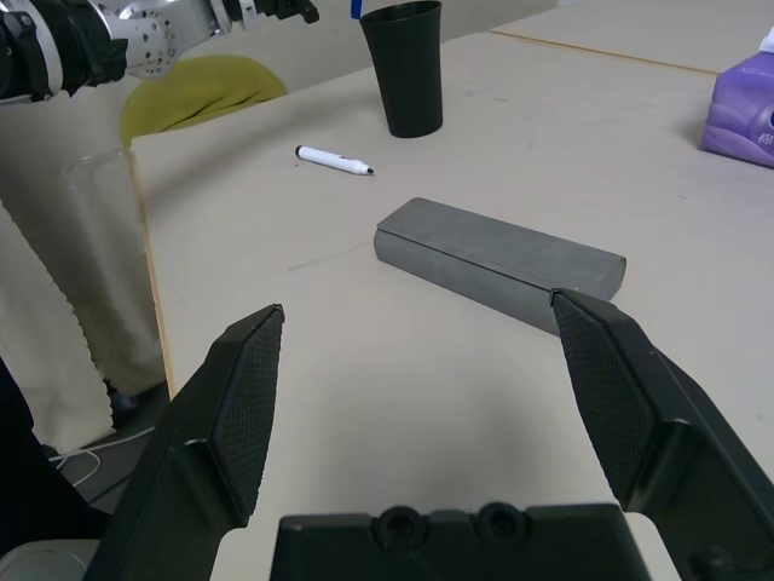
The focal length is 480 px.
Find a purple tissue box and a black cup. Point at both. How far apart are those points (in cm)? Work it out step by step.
Purple tissue box: pixel (740, 121), depth: about 35.3 cm
Black cup: pixel (404, 30), depth: about 44.1 cm
Offset across the image: about 27.4 cm
Depth offset = 44.1 - 35.3 = 8.8 cm
Distance = sqrt(offset across the image^2 + depth offset^2) = sqrt(27.4^2 + 8.8^2) = 28.8 cm
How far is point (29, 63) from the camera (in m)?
0.335
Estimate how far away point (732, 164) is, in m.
0.369
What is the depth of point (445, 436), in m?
0.234
